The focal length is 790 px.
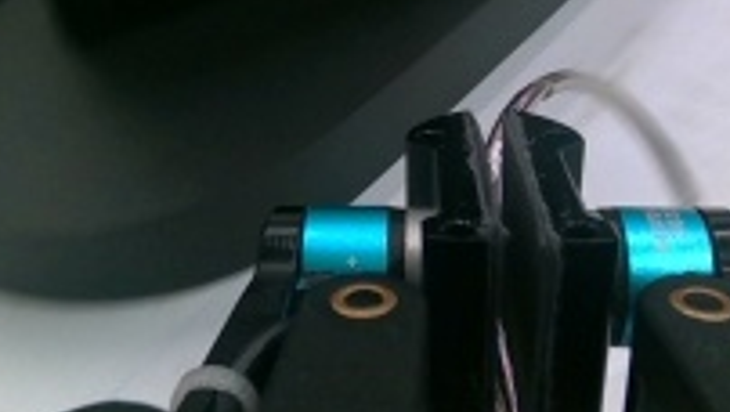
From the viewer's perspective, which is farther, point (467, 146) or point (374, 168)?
point (374, 168)

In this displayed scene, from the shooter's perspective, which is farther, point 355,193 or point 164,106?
point 164,106

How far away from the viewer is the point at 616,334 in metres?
0.08

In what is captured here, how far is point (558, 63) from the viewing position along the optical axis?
0.711 feet

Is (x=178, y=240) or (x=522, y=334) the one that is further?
(x=178, y=240)

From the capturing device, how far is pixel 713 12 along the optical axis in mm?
225

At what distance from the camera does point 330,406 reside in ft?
0.20

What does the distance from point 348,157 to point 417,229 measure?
9.3 centimetres

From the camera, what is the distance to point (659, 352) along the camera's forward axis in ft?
0.23

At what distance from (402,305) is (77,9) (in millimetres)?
177

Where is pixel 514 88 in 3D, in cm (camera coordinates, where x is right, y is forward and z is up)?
(4.1, 21.1, 3.2)

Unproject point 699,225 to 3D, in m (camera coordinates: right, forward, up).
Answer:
(0.038, 0.086, -0.002)

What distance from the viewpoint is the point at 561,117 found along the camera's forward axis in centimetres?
20.5

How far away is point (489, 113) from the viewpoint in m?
0.21

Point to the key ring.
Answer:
(630,128)

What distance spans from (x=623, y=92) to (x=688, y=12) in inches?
1.59

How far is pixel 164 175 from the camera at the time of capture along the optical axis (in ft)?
0.66
